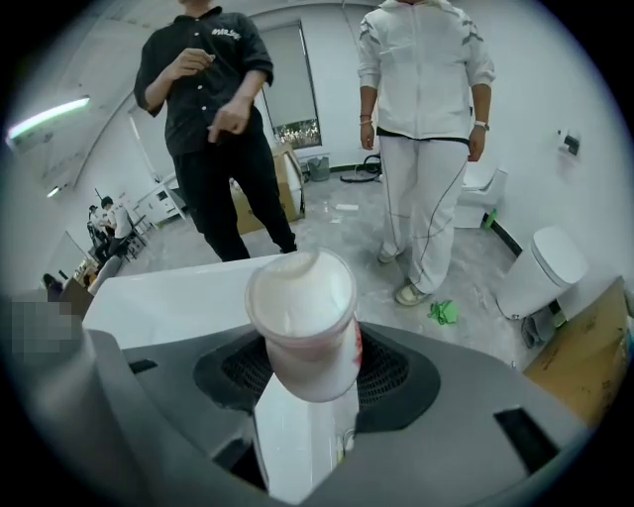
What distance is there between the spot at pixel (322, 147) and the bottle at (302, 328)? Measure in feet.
8.5 ft
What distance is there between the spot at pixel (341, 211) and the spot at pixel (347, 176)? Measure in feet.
3.1 ft
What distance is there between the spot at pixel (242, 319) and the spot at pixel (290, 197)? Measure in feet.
3.5 ft
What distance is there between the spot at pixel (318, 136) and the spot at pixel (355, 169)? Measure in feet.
2.7 ft
